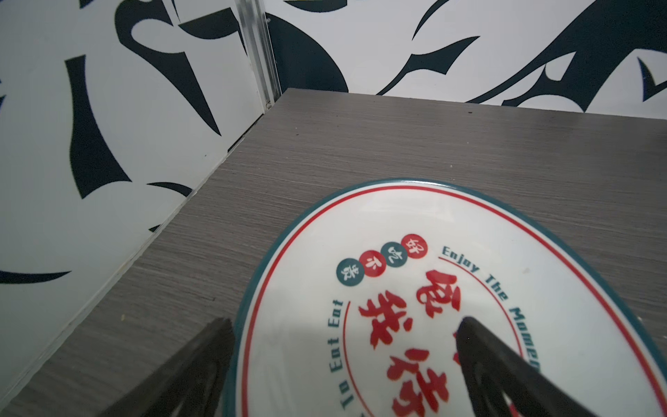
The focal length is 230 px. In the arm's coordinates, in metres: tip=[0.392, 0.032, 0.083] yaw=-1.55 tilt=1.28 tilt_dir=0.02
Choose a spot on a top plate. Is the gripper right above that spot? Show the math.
Top plate: pixel (404, 255)
Spot straight below the gripper: (341, 358)
Offset right in the picture ≈ 0.043 m
Offset up in the picture ≈ 0.054 m
Picture right, in the arm's axes = (cos(yaw), sin(yaw)) = (cos(-1.55), sin(-1.55)) = (0.021, -1.000)
Picture up, in the arm's axes = (-sin(yaw), cos(yaw)) = (1.000, 0.021)
Move = offset right × picture right + offset up × picture up = 0.043 × (0.021, -1.000) + 0.054 × (1.000, 0.021) = (0.055, -0.042) m
New position = tip + move = (0.392, 0.032) + (0.055, -0.042) = (0.447, -0.010) m
Distance to move = √(0.055² + (-0.042)²) = 0.069 m
Lined up (within 0.02 m)? 0.069 ≥ 0.02, so no
